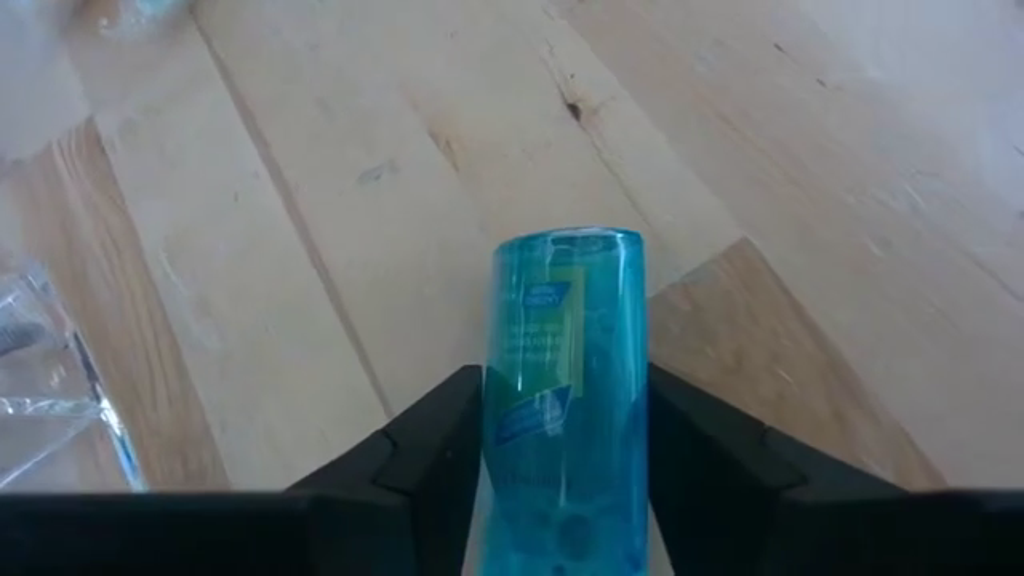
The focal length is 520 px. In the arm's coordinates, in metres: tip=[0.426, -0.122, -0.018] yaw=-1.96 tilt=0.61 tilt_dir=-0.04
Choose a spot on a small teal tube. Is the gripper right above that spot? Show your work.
Small teal tube: pixel (564, 368)
Going straight down, the gripper lands at: (563, 383)
Offset right in the picture ≈ 0.004 m
Offset up in the picture ≈ 0.002 m
Picture right, in the arm's axes = (cos(yaw), sin(yaw)) = (cos(-1.96), sin(-1.96)) = (-0.379, -0.925)
Picture up, in the arm's axes = (-sin(yaw), cos(yaw)) = (0.925, -0.379)
Move = offset right * picture right + offset up * picture up = 0.004 * (-0.379, -0.925) + 0.002 * (0.925, -0.379) = (0.000, -0.004) m
New position = tip + move = (0.426, -0.122) + (0.000, -0.004) = (0.426, -0.126) m
Distance to move = sqrt(0.000^2 + (-0.004)^2) = 0.004 m
Lined up (within 0.02 m)? 0.004 < 0.02, so yes
